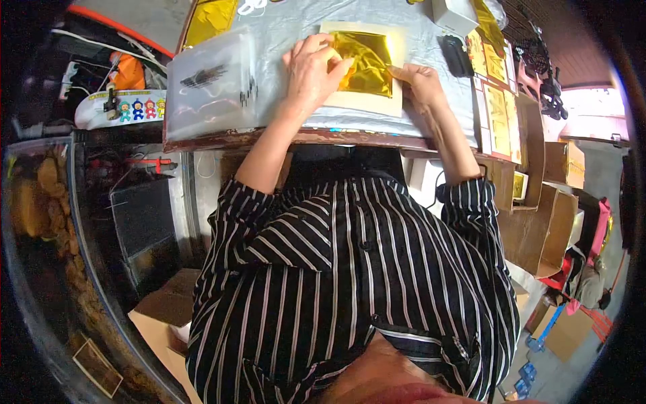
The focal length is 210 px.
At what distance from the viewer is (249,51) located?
0.332 m

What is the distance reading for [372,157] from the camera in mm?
536

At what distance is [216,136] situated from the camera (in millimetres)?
369

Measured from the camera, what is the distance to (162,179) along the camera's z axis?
99.6cm

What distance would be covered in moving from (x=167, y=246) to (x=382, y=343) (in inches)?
45.15

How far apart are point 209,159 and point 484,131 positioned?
123.6cm

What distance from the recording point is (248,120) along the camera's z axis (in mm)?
363

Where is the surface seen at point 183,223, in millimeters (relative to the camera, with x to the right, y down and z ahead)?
(-795, 128, 1028)

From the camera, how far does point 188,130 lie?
14.19 inches

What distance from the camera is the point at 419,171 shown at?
1.007 meters

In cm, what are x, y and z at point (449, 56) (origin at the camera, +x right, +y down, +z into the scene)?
(29.1, -32.2, 30.8)

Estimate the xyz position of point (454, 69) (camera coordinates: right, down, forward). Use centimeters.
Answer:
(30.1, -29.2, 31.6)

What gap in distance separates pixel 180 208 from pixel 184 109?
2.811ft

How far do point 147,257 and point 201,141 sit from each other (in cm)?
75.2

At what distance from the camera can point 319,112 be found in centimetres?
36.2

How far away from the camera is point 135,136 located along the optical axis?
78.6cm
